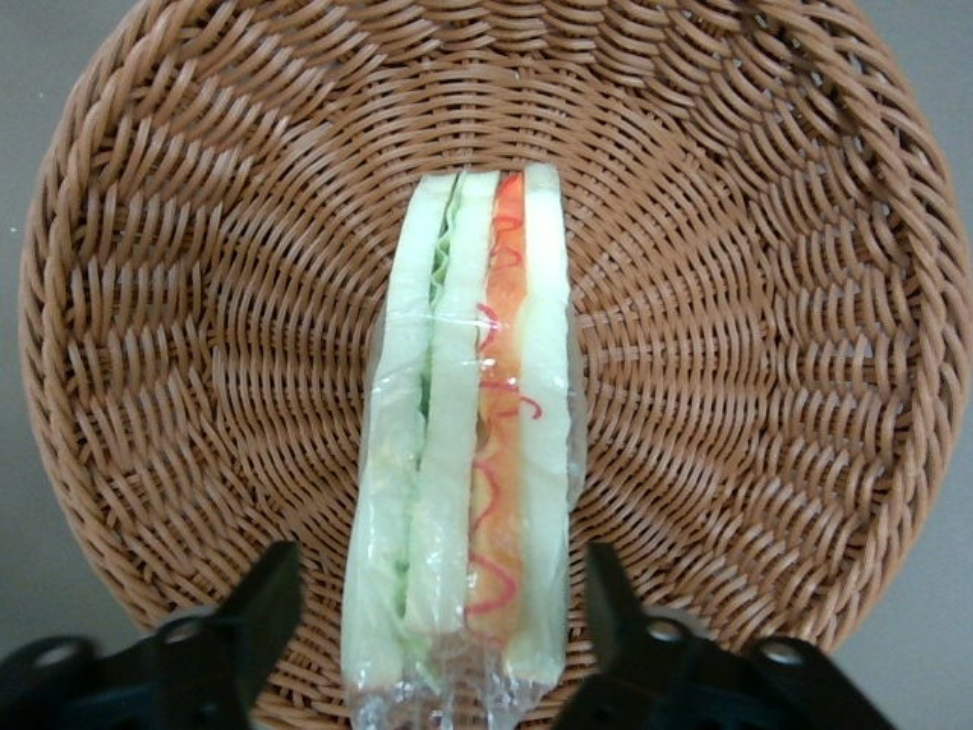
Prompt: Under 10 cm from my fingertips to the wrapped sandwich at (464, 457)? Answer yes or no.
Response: yes

